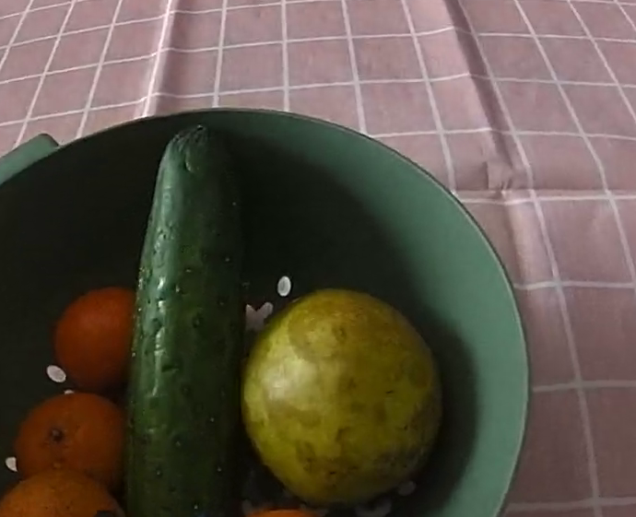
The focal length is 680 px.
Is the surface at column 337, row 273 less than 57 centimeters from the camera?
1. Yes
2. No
1.
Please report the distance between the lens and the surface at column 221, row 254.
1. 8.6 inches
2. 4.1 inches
1.
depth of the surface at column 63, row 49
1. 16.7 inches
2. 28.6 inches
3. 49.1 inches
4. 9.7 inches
1.
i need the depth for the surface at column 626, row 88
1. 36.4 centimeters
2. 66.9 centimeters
1.
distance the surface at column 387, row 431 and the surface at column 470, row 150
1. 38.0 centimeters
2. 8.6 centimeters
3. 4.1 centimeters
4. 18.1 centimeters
4.
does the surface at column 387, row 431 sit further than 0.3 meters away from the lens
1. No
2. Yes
1.
